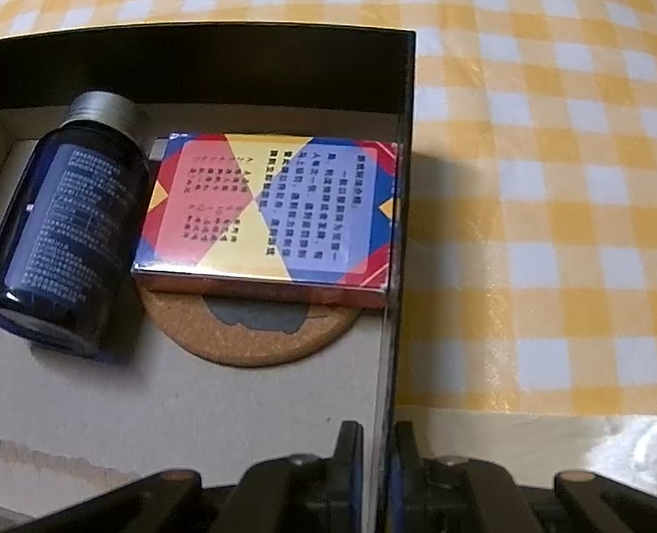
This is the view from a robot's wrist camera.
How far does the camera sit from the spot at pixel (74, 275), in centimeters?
roughly 18.0 centimeters

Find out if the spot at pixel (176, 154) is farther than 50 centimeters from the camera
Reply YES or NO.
NO

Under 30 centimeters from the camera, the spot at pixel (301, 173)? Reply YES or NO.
YES

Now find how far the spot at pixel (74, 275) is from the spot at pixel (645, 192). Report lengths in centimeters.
roughly 23.6 centimeters

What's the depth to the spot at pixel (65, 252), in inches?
roughly 7.1 inches

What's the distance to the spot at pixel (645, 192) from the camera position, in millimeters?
roughly 232 millimeters

